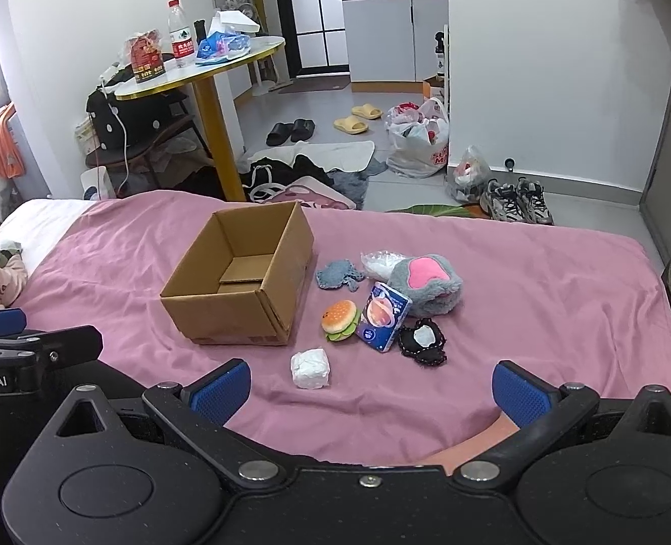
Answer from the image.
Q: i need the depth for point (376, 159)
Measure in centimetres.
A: 170.2 centimetres or so.
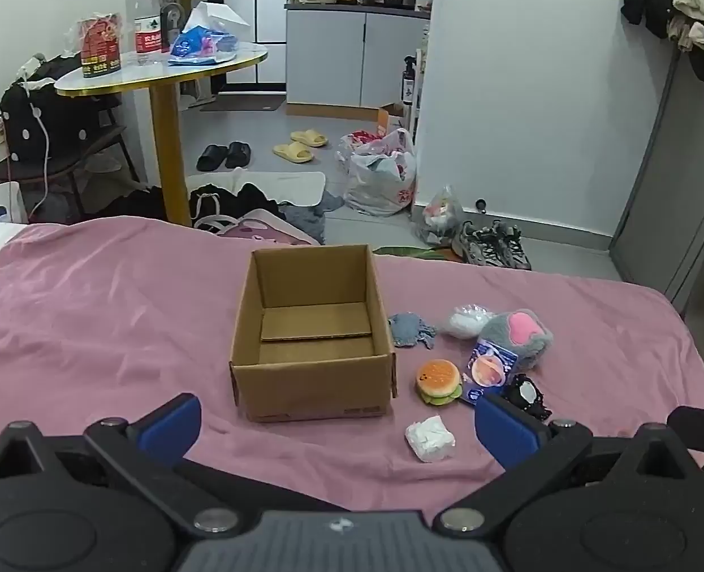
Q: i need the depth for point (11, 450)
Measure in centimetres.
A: 6.6 centimetres or so.
